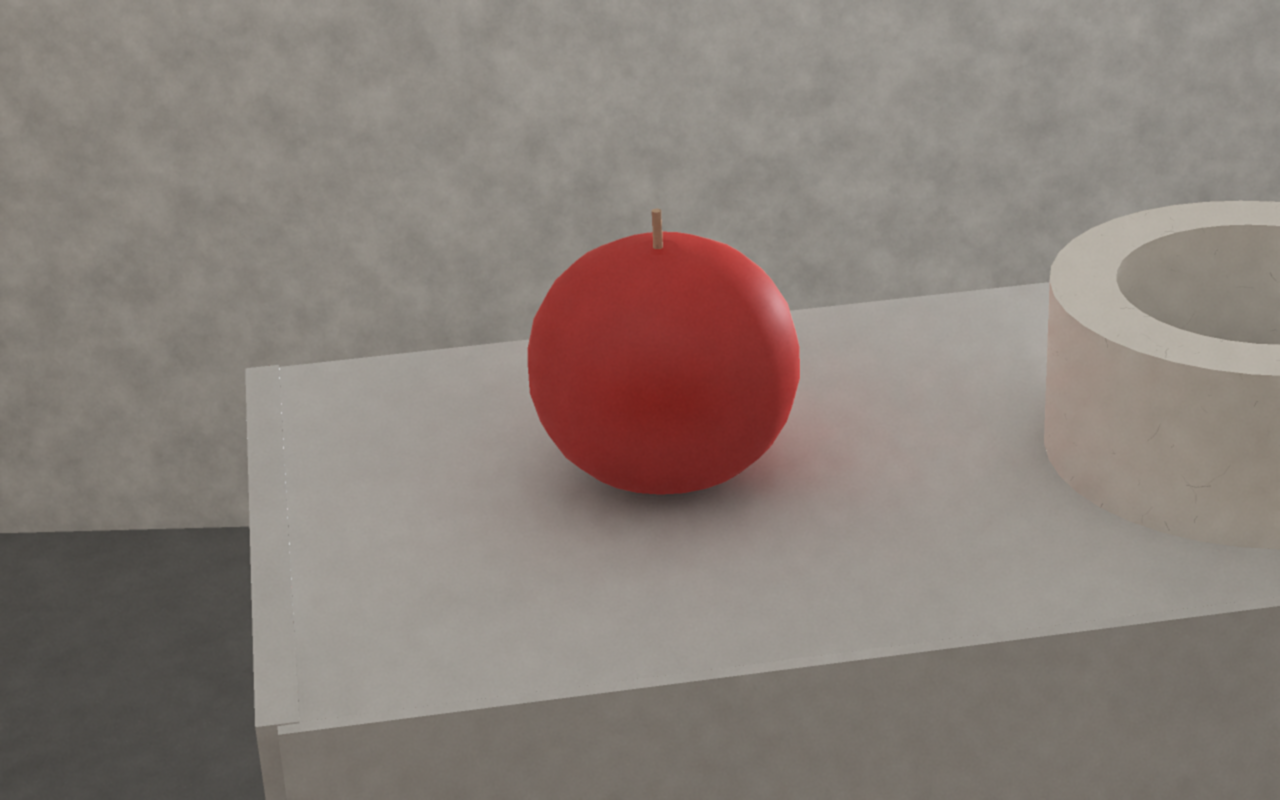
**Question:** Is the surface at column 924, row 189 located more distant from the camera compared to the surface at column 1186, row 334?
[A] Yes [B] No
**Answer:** [A] Yes

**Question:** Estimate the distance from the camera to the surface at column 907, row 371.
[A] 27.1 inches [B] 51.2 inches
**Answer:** [A] 27.1 inches

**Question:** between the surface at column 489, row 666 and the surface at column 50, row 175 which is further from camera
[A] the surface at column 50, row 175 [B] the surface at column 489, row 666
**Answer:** [A] the surface at column 50, row 175

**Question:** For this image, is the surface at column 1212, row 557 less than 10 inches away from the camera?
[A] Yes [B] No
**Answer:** [B] No

